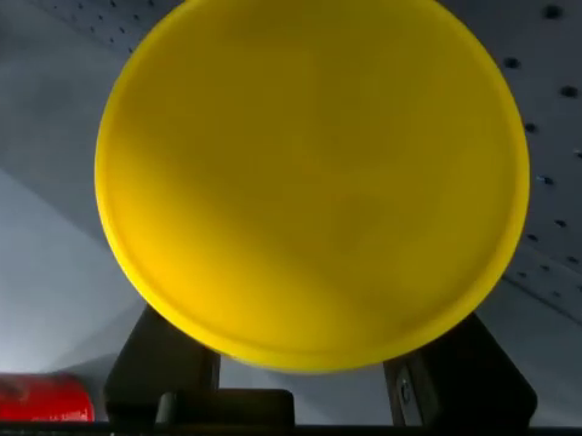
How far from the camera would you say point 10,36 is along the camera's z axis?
15.13 inches

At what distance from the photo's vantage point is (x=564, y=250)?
268mm

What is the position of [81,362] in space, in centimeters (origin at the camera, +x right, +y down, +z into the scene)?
(-14.9, 10.4, 27.3)

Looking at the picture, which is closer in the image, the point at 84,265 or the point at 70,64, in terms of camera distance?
the point at 84,265

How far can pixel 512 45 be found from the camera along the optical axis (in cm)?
18.9

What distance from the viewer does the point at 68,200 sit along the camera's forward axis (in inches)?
12.63

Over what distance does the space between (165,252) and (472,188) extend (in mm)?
53

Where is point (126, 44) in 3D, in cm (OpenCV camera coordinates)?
(-15.6, -16.6, 36.7)

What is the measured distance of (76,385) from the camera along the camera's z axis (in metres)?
0.252

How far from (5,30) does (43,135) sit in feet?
0.474

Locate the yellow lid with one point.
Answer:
(312, 182)

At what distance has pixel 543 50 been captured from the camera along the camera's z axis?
184 mm

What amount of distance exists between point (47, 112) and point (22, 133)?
0.099 feet

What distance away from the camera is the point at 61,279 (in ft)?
0.968

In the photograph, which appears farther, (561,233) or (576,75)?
(561,233)

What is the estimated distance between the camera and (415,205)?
69mm

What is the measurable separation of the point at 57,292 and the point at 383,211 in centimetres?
30.0

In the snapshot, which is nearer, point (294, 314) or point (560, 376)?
point (294, 314)
